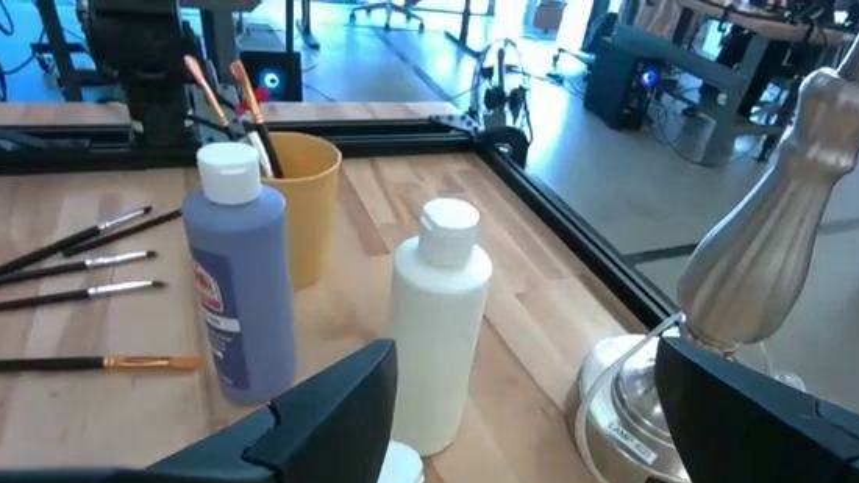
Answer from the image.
[request] Were both items moved onto the same ray from the camera without changing their distances, which would be the occluded one, the purple bottle at pixel (235, 210) or the cup?
[reply] The cup.
[request] If I crop a thin strip at a time from the left side, which of the cup or the white bottle at pixel (442, 268) stays in the picture longer?
[reply] The white bottle.
[request] Which side of the cup, left or right, should a spoon go if it must sit between the cup and the white bottle at pixel (442, 268) in the picture?
[reply] Right.
[request] In the camera image, with column numbers increasing rightward, does the purple bottle at pixel (235, 210) have a smaller or larger column number than the gripper?
[reply] Smaller.
[request] Someone who gets it right says the purple bottle at pixel (235, 210) is on which side of the gripper in the camera view, left or right?
[reply] Left.
[request] Measuring distance in pixels from the image's bottom edge, which of the cup or the white bottle at pixel (442, 268) is farther?
[reply] The cup.
